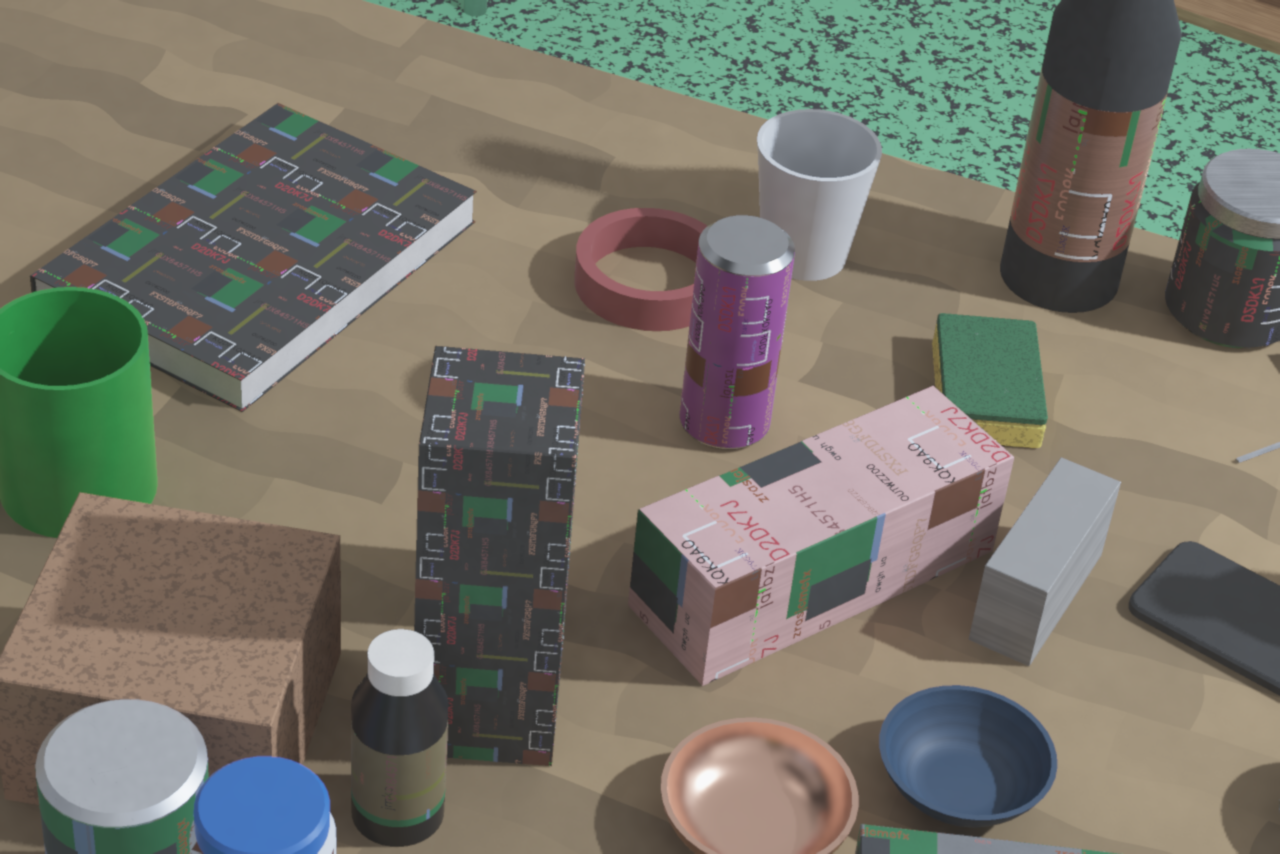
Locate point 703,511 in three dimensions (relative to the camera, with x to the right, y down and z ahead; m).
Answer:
(0.033, 0.044, 1.318)

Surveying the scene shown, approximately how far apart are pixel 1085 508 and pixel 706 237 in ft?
0.828

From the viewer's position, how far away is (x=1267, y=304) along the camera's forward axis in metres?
1.543

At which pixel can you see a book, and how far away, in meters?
[265,250], 1.533 meters

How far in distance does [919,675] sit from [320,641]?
1.041 ft

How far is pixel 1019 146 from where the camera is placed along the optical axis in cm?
296.1

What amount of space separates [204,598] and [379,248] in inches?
14.81

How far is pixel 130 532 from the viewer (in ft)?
4.113

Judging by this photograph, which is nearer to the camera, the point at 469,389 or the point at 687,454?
the point at 469,389

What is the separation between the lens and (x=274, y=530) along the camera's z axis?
126.2 centimetres

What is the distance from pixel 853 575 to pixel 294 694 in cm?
31.2

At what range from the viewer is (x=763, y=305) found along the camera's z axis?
1.393 meters

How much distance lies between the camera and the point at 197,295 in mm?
1496

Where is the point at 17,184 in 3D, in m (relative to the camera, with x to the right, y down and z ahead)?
(-0.393, -0.153, 1.605)

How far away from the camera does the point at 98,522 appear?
125.7cm

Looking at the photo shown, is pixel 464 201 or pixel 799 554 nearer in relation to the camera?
pixel 799 554

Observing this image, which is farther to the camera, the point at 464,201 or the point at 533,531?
the point at 464,201

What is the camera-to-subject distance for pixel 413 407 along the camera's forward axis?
4.829ft
